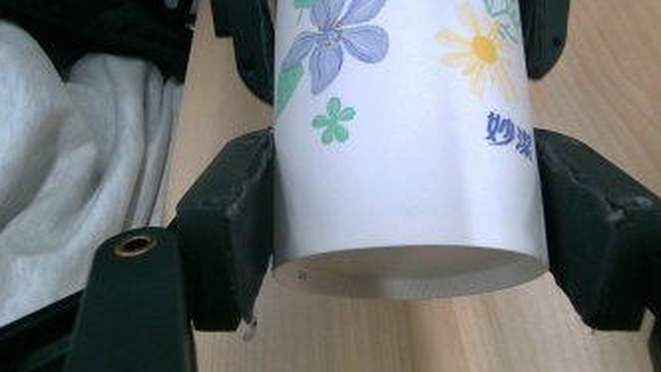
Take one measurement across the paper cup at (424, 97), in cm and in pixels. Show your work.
Physical size ≈ 4.9 cm
Opposite edges: (278, 99), (529, 97)
Size in the image = sqrt((529 - 278)^2 + (99 - 97)^2) = 251 px
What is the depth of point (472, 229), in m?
0.069
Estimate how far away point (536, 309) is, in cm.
17.5
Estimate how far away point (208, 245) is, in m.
0.065
